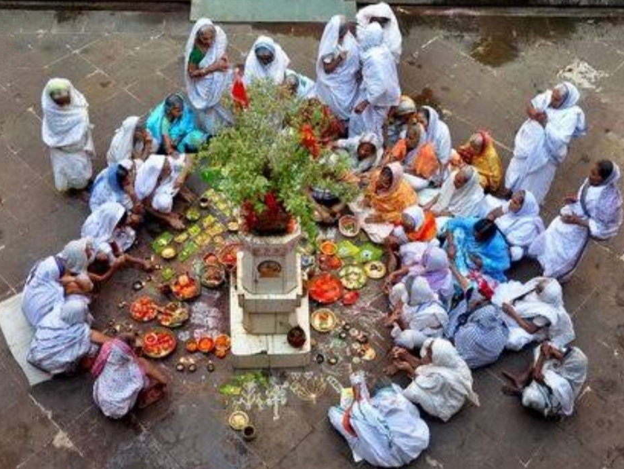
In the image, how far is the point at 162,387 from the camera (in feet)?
24.6

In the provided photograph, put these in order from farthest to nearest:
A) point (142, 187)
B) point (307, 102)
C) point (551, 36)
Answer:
1. point (551, 36)
2. point (142, 187)
3. point (307, 102)

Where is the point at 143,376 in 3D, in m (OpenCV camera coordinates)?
(-1.61, 1.35, 7.22)

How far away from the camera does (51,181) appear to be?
9388 mm

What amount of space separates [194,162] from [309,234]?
10.3ft

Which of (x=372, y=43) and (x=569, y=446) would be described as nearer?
(x=569, y=446)

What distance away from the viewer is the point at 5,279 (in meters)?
8.43

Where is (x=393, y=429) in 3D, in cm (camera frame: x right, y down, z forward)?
(76, 180, 700)

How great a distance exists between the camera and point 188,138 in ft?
31.5

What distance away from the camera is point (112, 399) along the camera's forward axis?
7.12 metres

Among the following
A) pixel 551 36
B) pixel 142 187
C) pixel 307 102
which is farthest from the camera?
pixel 551 36

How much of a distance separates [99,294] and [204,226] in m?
1.48

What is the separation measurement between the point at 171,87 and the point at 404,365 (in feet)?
17.7

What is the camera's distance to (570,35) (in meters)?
12.0

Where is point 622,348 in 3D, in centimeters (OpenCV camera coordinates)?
(337, 123, 821)

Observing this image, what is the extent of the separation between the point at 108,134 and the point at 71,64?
1586mm

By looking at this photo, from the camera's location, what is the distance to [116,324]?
26.5ft

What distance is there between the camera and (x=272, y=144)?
6.09m

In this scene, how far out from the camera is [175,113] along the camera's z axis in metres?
9.50

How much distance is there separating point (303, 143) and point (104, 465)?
3.59 meters

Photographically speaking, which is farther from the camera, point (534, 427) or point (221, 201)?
point (221, 201)

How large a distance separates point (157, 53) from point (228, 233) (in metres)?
3.69

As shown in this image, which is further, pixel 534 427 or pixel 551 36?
pixel 551 36
